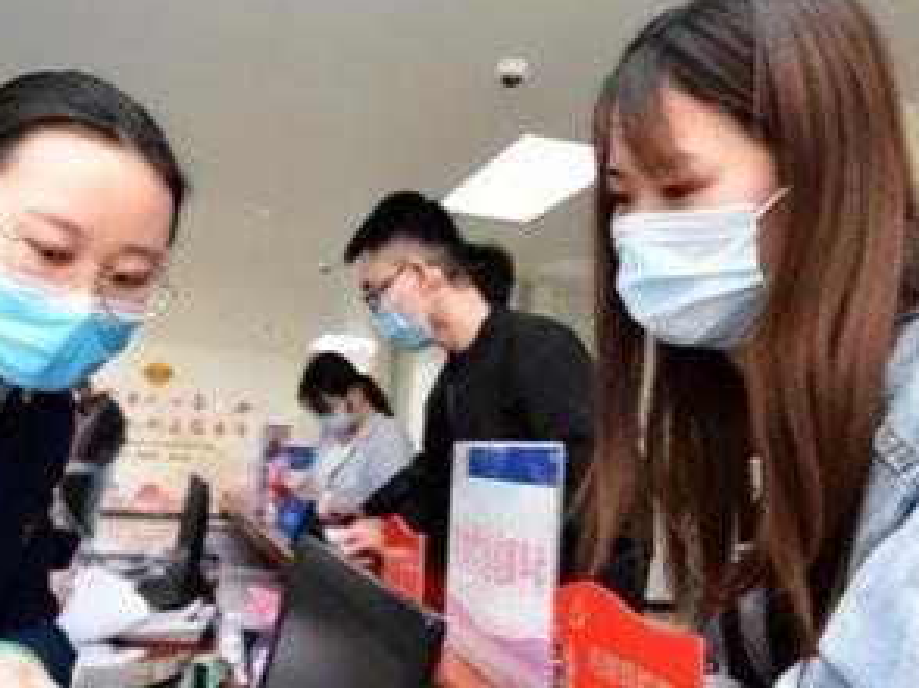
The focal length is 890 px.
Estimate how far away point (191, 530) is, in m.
2.812
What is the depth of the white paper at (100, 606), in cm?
213.9
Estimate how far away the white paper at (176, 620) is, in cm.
225.0
